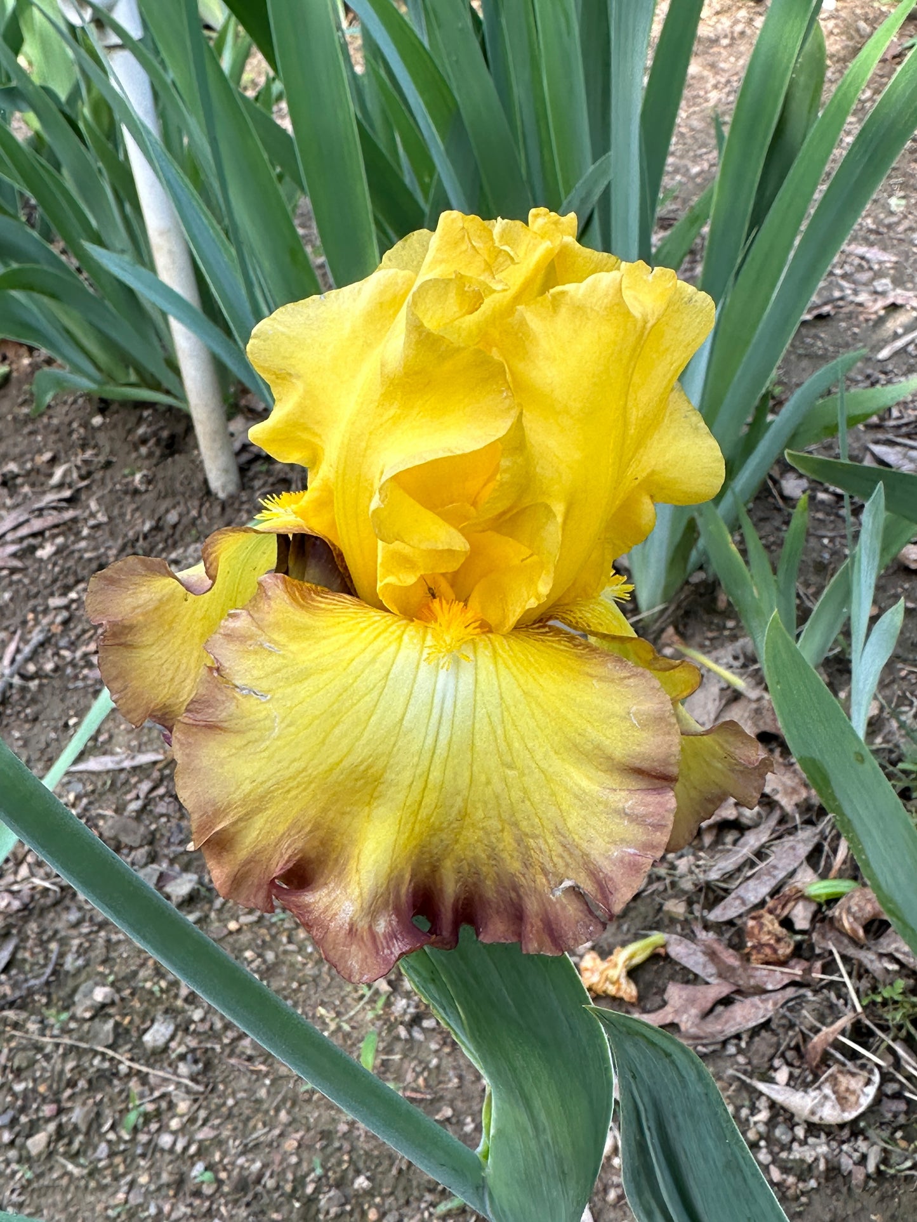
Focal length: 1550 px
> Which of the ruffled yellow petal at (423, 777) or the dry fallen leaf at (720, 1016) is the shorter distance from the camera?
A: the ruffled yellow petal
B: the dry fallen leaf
A
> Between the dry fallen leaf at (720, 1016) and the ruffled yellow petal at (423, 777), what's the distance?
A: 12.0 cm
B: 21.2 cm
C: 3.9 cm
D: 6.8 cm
B
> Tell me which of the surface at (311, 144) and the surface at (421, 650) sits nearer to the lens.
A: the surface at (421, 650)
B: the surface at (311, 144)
A
